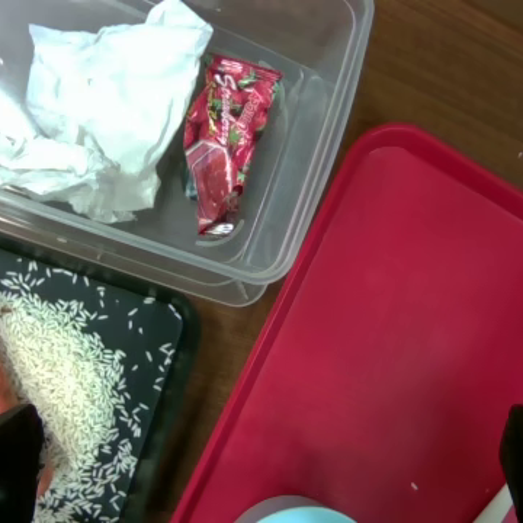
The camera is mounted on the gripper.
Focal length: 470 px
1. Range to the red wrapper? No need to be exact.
325 millimetres
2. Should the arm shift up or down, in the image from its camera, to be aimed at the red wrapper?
up
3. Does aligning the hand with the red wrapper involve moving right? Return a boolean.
false
